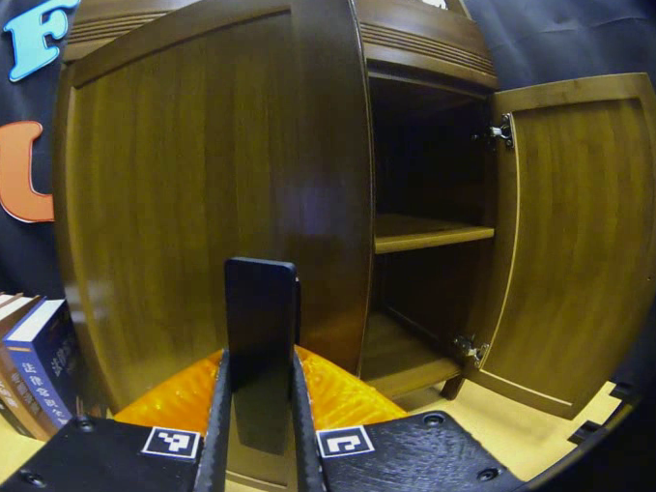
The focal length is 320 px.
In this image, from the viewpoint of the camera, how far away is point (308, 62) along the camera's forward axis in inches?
4.71

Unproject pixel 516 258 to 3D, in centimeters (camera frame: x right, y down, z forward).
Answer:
(25.6, 2.6, 36.2)

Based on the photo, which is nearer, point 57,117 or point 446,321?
point 57,117

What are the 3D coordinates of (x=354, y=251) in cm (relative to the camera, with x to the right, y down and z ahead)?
(1.2, 0.3, 13.9)

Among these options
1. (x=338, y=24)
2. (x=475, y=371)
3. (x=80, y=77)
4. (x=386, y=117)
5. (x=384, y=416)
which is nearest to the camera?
(x=384, y=416)

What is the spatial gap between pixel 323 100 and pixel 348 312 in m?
0.113

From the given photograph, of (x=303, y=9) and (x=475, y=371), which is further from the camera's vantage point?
(x=475, y=371)

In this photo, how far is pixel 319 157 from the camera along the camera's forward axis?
132mm

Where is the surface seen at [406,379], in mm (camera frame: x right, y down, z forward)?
(136, 245, 452)

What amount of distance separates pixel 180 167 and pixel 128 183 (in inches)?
1.89

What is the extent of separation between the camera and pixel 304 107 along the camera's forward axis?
5.00 inches

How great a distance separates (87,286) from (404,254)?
554 millimetres

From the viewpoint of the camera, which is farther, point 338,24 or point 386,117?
point 386,117

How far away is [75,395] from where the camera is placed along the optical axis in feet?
0.894

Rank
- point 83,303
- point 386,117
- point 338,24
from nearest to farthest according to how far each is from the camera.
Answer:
1. point 338,24
2. point 83,303
3. point 386,117

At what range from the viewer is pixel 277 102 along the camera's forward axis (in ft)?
0.422

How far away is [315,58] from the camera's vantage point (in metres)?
0.118

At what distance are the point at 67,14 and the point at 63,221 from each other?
0.813 metres

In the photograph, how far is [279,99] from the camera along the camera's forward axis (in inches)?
5.04

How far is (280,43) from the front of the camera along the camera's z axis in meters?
0.120

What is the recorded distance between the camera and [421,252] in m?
0.569

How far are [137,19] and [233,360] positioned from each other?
32.4 cm

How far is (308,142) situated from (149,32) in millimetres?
148
